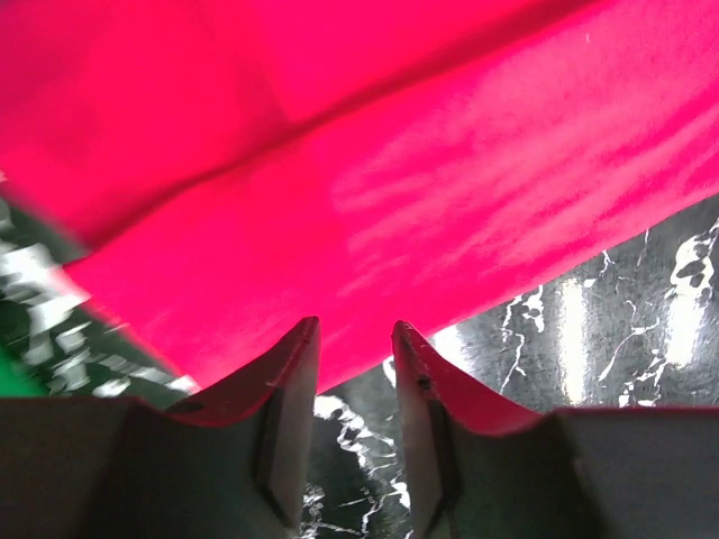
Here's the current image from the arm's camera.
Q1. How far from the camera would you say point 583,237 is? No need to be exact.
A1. ~21 cm.

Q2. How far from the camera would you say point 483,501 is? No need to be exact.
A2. ~5 cm.

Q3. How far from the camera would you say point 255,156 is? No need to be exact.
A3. ~16 cm.

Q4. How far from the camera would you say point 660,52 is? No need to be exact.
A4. ~17 cm.

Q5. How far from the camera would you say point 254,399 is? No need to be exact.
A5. ~8 cm.

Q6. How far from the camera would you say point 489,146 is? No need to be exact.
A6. ~18 cm.

